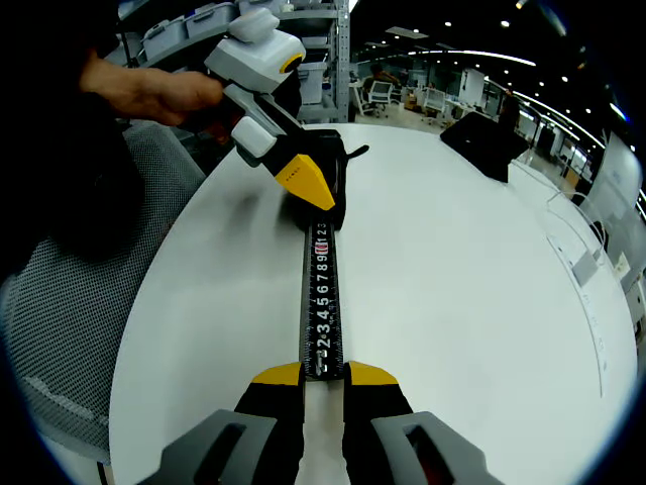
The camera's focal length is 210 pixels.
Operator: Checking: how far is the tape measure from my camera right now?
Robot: around 11.8 centimeters
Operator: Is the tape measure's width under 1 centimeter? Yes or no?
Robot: no
